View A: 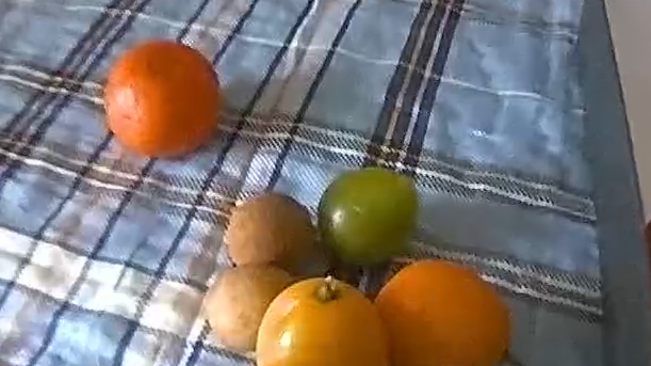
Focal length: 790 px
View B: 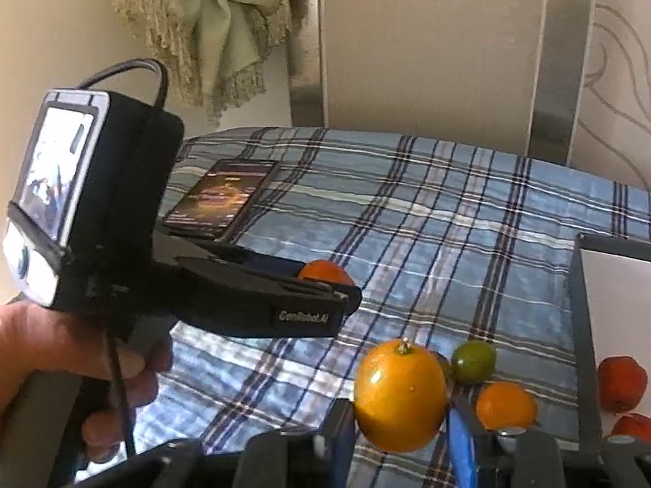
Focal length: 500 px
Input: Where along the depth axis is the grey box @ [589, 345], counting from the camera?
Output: 10.9in
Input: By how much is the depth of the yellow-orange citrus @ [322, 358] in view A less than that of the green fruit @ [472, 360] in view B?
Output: 5.1in
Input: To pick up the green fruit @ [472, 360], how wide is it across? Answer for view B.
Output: 1.1in
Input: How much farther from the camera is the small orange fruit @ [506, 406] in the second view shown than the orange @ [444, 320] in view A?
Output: 3.3in
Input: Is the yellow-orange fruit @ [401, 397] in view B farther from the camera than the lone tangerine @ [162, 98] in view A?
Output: no
